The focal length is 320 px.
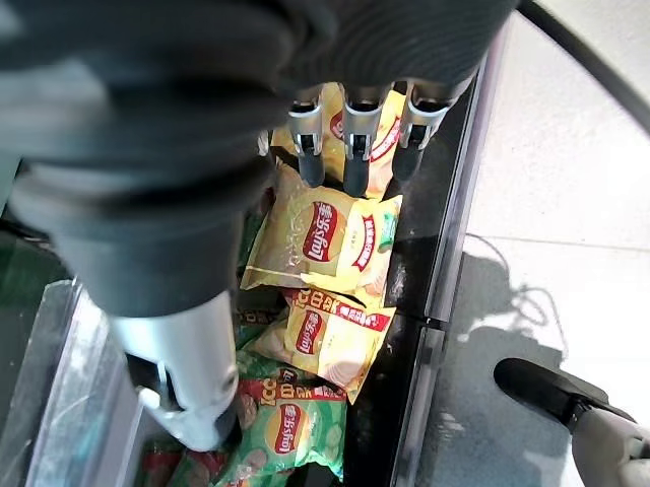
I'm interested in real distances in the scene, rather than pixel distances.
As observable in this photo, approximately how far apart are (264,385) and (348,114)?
0.305 meters

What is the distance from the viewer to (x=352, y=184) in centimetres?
20.3

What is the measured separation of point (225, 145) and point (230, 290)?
49 mm

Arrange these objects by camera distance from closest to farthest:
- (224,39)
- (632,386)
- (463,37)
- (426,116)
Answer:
(224,39), (463,37), (426,116), (632,386)

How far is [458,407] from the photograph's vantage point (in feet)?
2.014

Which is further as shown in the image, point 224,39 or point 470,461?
point 470,461

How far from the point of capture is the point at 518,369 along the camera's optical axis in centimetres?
55.9

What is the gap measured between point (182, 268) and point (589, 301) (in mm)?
750

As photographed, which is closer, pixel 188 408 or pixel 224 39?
pixel 224 39

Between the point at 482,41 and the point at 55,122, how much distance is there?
82 millimetres

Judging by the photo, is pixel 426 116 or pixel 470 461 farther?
pixel 470 461

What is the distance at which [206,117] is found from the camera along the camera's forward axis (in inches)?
1.94

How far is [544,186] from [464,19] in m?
0.712

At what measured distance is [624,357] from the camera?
1.858ft

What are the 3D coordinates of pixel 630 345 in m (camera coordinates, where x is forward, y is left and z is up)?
(0.566, -0.571, -0.154)

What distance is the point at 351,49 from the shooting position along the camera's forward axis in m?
0.066

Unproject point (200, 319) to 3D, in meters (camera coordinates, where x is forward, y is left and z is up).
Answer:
(0.090, 0.031, -0.017)

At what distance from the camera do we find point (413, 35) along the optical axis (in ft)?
0.211

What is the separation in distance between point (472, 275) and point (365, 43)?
25.50 inches

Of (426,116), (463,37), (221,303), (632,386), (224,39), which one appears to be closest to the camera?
(224,39)

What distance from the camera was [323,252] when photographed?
0.392m

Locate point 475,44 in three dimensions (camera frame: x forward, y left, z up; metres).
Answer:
(0.069, -0.036, 0.047)

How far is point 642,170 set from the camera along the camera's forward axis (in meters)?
0.598
